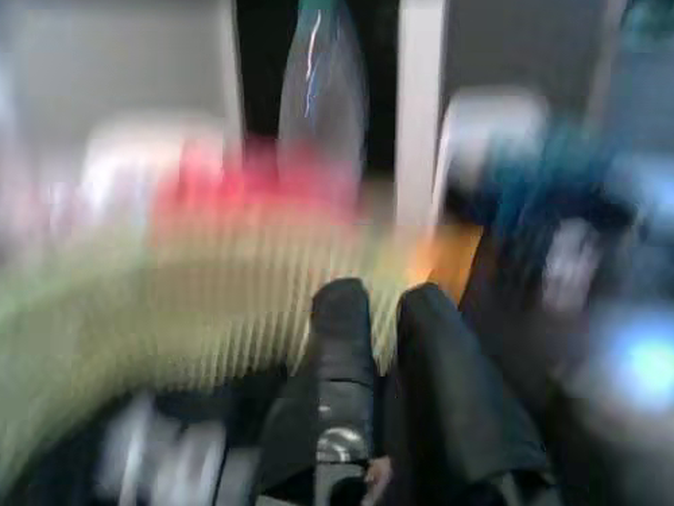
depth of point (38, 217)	43.6 cm.
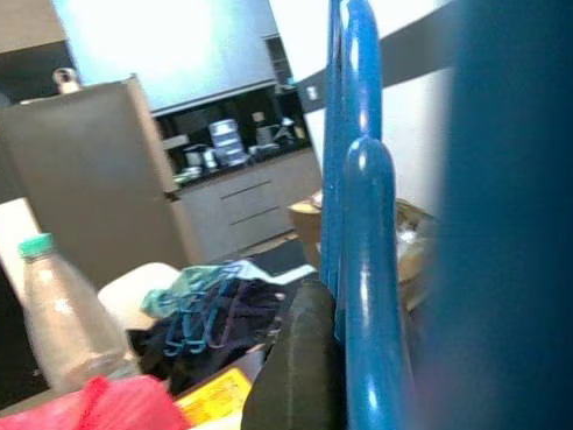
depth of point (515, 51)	10.9 cm.
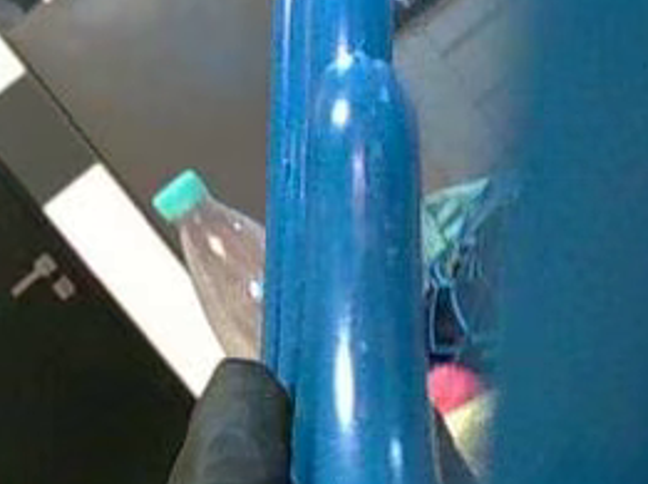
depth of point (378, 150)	8.1 cm.
